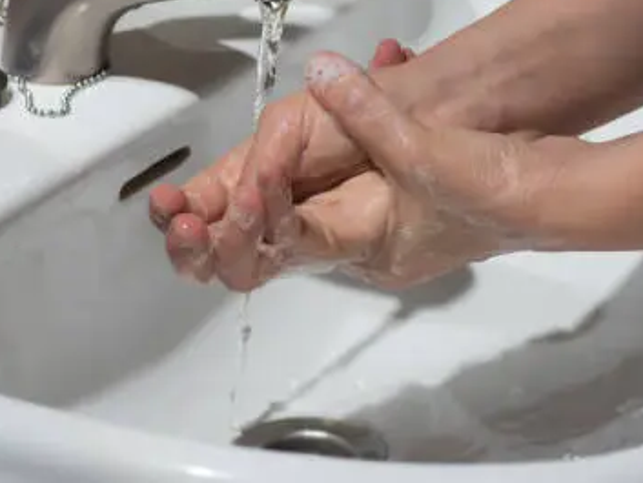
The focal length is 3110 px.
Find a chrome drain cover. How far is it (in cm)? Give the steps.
Position in the image: (316, 438)
Edges: (243, 432), (388, 449)
Span in the image = √((388 − 243)² + (449 − 432)²) = 146 px
True span ≈ 5.7 cm
Depth = focal length × true span ÷ span in the image = 3110 × 5.7 ÷ 146 = 121.4 cm
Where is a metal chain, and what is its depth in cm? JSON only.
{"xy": [26, 88], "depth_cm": 121.1}
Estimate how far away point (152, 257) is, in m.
1.232
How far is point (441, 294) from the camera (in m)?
1.285
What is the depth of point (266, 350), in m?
1.251
